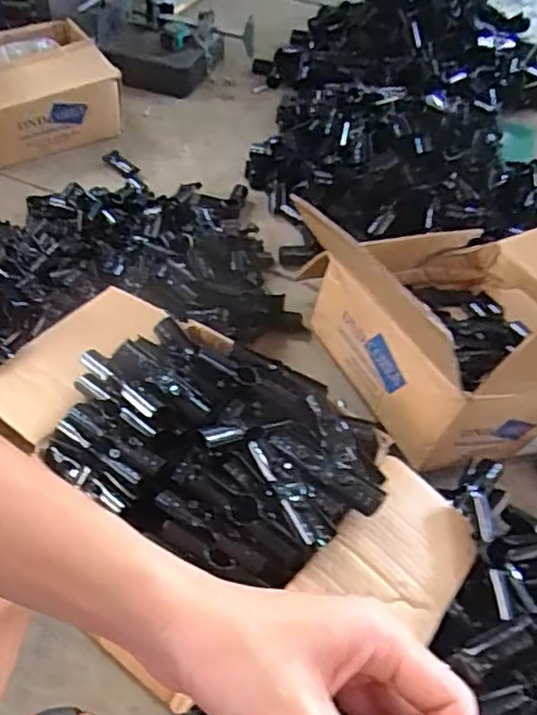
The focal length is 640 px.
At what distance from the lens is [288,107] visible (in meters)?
1.545

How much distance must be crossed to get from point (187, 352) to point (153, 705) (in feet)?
1.346

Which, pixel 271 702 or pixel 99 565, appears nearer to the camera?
pixel 271 702

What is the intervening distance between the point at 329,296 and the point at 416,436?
0.249m

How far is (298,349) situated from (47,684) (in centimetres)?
61.9

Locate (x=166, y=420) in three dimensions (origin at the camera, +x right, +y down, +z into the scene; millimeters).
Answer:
(-118, 72, 695)

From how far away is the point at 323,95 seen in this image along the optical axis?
1.400 meters

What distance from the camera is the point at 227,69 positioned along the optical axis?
164.7 centimetres

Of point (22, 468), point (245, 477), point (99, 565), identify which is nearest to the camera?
point (99, 565)

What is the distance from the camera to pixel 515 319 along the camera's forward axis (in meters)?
1.123

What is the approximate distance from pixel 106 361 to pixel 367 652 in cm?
55.3

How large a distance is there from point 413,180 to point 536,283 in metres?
0.268

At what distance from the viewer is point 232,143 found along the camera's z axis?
140.2cm

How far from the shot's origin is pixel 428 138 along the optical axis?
1209mm

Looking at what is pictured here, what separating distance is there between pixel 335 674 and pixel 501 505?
65.8cm

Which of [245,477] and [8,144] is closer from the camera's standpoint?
[245,477]

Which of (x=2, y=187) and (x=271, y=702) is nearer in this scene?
(x=271, y=702)

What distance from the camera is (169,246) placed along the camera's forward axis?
1068 mm

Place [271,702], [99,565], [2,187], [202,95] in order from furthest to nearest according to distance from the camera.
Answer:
[202,95]
[2,187]
[99,565]
[271,702]

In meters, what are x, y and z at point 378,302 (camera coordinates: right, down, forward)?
(0.131, -0.067, 0.878)

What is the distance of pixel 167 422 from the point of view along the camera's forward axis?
2.281ft

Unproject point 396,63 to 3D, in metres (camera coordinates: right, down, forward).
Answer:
(0.253, -0.626, 1.499)

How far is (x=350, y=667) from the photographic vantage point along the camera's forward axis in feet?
0.860
